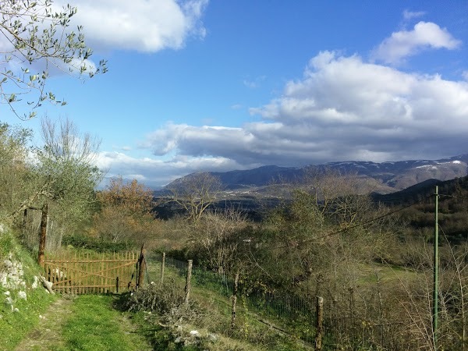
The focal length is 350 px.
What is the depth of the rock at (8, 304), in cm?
832.0
